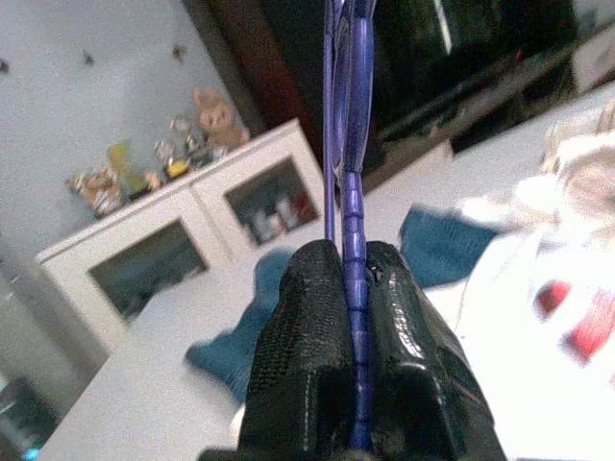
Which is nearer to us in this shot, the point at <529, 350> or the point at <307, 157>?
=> The point at <529, 350>
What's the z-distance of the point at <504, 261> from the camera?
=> 268 mm
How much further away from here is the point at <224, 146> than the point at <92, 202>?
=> 196 mm
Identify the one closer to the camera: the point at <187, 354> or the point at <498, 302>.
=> The point at <498, 302>
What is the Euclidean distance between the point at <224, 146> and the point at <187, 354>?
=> 980 mm
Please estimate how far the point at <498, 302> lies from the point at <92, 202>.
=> 1189 mm
